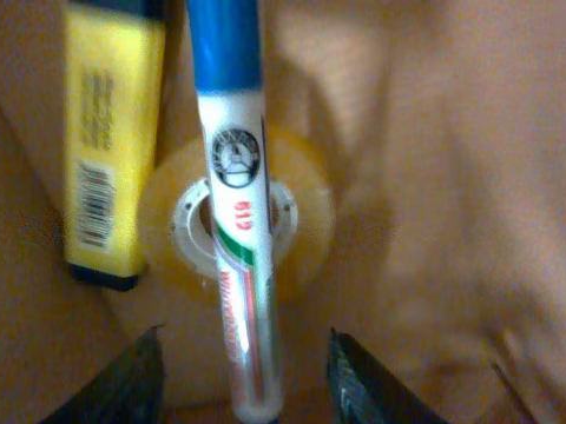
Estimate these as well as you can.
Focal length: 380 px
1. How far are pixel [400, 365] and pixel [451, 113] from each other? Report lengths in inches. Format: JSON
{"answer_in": 4}
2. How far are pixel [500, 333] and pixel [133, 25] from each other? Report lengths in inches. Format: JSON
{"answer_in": 6}
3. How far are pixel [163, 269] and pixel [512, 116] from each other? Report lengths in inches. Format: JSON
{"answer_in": 4}
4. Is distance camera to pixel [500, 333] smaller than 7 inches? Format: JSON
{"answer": true}
